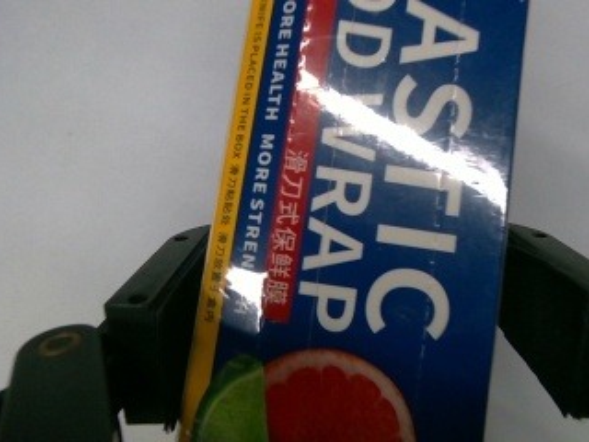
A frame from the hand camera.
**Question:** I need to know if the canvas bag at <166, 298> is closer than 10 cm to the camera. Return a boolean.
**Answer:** Not in the image

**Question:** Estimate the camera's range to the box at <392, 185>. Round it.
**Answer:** About 7 cm

